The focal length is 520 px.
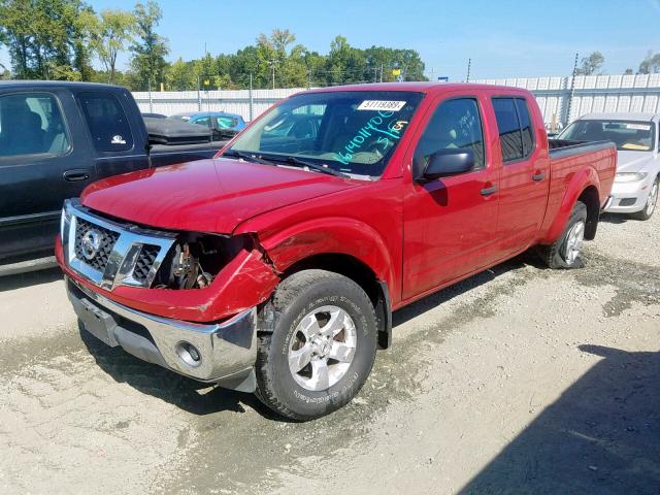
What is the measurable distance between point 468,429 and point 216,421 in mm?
1475

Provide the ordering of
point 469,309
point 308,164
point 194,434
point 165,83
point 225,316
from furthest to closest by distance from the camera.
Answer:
point 165,83 > point 469,309 > point 308,164 > point 194,434 > point 225,316

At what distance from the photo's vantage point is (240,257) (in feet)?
8.29

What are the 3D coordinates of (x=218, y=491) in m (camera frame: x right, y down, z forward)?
(-0.54, 1.17, 2.52)

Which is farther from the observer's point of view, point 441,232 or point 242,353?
point 441,232

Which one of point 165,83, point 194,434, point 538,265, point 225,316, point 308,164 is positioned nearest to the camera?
point 225,316

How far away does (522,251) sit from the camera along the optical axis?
504cm

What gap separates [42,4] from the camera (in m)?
33.7

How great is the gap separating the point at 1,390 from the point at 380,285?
247cm

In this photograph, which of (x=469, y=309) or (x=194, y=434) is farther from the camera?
(x=469, y=309)

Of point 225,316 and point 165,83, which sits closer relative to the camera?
point 225,316

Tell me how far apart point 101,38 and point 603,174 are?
46241 mm

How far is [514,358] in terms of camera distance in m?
3.91

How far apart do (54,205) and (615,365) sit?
4824mm

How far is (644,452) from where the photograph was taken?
2844 mm

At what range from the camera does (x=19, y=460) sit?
8.76ft

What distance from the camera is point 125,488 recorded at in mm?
2512

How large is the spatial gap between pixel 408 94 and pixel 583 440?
249 centimetres

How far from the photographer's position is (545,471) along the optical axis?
8.78ft

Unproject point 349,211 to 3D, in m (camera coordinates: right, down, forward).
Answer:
(0.11, -0.20, 3.00)

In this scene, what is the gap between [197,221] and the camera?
8.33 feet

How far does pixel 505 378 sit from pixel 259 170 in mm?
2201

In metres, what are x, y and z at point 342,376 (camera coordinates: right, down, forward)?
(0.08, 0.77, 3.12)
